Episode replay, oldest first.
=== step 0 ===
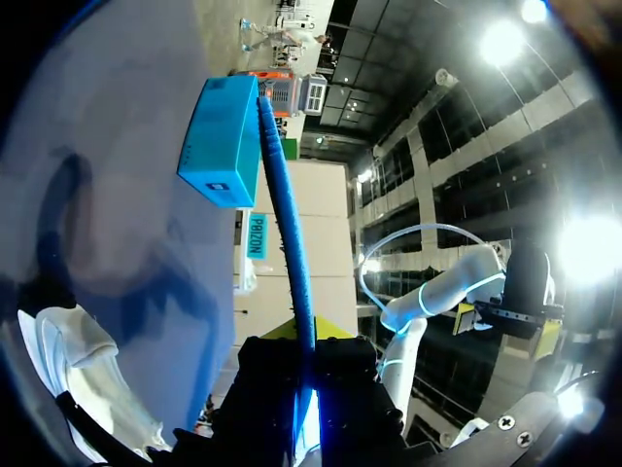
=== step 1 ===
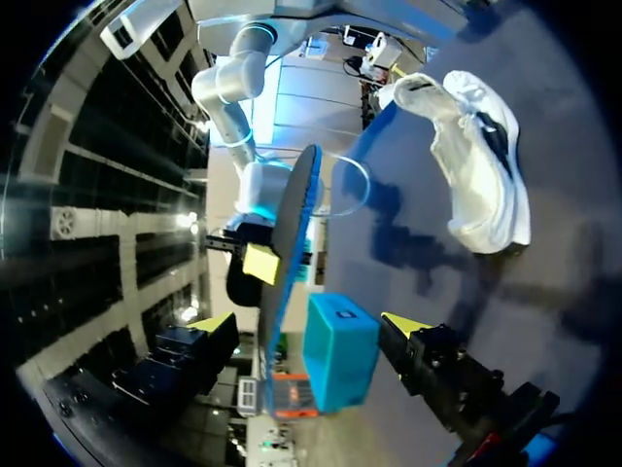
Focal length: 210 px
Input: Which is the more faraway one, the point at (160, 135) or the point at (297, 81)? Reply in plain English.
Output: The farther one is the point at (160, 135).
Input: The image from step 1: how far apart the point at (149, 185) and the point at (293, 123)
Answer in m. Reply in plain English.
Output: I get 4.18 m.
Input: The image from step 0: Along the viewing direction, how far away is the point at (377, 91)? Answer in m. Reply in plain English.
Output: The depth is 5.70 m.
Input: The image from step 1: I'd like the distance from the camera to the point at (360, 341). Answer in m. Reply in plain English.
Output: The depth is 0.47 m.
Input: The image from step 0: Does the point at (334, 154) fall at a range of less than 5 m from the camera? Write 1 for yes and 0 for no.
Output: 0
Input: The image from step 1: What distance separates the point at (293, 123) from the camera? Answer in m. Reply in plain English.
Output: The point at (293, 123) sits about 2.17 m away.
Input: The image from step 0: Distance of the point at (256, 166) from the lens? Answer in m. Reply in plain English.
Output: 0.74 m.
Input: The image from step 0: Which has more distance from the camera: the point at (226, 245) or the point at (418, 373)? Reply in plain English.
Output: The farther one is the point at (418, 373).
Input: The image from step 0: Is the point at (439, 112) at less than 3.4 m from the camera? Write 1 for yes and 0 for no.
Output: 0
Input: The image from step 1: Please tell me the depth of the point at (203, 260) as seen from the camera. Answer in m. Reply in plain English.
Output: Roughly 6.26 m.
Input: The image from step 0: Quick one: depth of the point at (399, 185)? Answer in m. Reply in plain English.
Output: 6.26 m from the camera.
